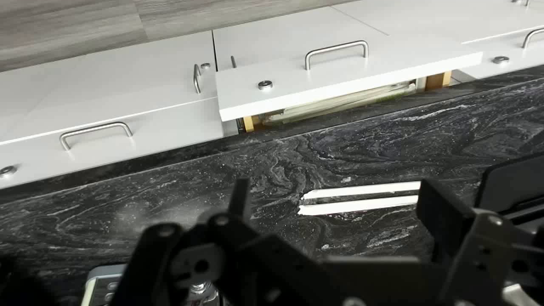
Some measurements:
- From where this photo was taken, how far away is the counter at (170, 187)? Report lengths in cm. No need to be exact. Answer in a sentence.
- The camera is 44 cm from the counter at (170, 187).
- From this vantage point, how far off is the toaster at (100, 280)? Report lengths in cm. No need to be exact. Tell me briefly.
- Close to 46 cm.
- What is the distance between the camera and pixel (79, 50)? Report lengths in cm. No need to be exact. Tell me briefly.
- Around 106 cm.
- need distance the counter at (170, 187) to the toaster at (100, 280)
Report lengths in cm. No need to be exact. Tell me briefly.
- 18 cm
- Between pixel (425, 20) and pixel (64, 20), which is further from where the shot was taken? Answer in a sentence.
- Pixel (64, 20) is further away.
